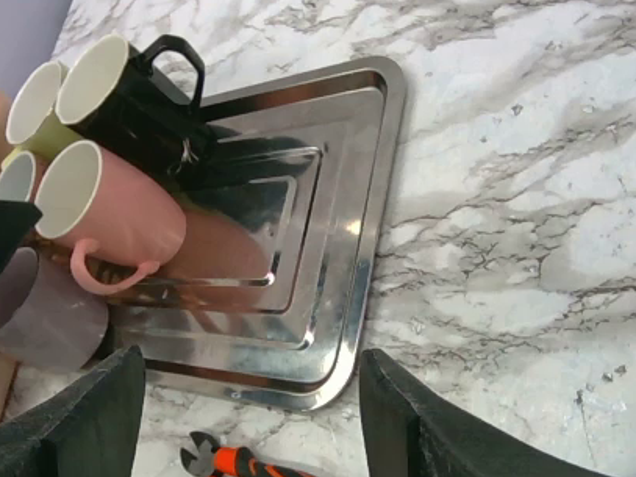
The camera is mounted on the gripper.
Give your best guess for how wide the pink mug at (x=105, y=211) is.
Answer: Approx. 3.2 in
For this image, determine the depth of the pink mug at (x=105, y=211).
Answer: Approx. 18.3 in
How long is the pink mug at (x=105, y=211), as best you can tell?
Answer: Approx. 4.8 in
Estimate the distance that separates the tray at (x=252, y=318) and the handle at (x=238, y=462).
Answer: Approx. 4.1 in
